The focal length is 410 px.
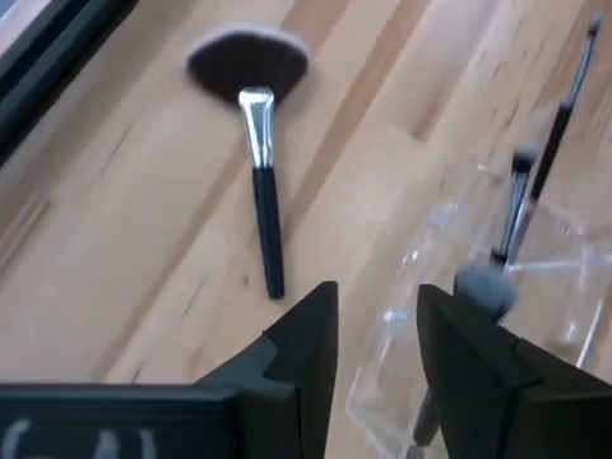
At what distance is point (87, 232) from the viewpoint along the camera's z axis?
0.723 feet

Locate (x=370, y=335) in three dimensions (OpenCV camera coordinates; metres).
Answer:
(0.038, 0.062, 0.237)

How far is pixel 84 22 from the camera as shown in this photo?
0.219m

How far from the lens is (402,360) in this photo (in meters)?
0.238

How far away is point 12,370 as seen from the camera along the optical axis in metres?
0.207

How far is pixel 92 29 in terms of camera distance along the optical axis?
0.733ft

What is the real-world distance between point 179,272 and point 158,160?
6.1cm

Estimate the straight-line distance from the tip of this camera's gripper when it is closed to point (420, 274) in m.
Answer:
0.148

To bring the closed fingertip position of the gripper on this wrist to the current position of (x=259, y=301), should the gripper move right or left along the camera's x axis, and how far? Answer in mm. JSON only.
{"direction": "left", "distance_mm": 46}

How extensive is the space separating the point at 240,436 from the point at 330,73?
0.815ft

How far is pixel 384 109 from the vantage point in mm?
258

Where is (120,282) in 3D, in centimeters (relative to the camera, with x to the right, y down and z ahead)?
(-9.4, 2.7, 22.0)

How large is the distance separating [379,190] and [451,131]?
0.067 metres

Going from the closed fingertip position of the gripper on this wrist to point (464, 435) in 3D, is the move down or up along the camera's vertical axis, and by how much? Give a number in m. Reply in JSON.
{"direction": "down", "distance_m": 0.019}

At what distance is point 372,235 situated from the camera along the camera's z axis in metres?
0.245

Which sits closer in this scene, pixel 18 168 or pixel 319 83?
pixel 18 168

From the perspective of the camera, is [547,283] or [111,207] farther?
[547,283]

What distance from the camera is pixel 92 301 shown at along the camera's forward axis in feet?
0.709

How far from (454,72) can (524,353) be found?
0.250 metres

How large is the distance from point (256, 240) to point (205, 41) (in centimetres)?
11.9

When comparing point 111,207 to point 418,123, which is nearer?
point 111,207

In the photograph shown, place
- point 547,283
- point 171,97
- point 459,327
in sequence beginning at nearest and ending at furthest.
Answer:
point 459,327, point 171,97, point 547,283

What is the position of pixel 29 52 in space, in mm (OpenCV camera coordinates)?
(-132, -85, 213)

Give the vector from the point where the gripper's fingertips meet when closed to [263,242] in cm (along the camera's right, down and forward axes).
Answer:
(-4.4, -1.3, 12.3)

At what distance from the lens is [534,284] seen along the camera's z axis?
0.259m

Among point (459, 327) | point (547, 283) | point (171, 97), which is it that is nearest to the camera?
point (459, 327)

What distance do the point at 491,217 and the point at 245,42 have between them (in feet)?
0.617
